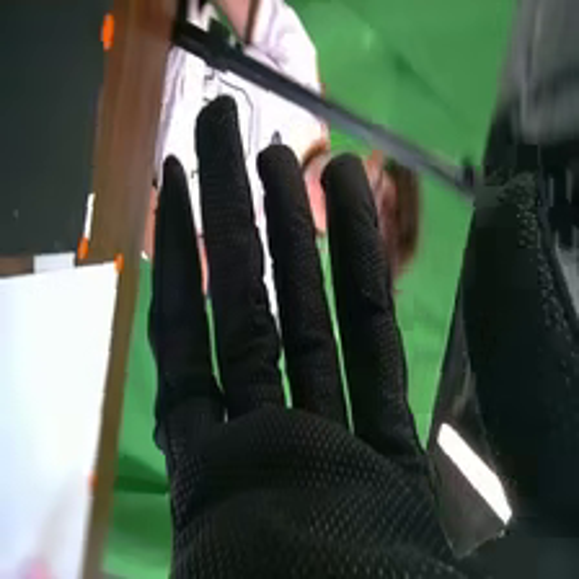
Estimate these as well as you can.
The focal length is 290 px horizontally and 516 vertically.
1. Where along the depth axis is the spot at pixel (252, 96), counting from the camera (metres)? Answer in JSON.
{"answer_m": 0.752}
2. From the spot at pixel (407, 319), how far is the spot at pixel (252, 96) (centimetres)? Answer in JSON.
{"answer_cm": 94.4}
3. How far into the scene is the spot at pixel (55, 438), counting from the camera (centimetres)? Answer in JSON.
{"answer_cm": 26.1}
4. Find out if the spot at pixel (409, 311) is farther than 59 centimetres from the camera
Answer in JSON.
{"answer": true}
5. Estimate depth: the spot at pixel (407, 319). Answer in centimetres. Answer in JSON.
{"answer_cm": 135.0}
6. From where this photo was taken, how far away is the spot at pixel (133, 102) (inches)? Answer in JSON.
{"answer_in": 12.5}
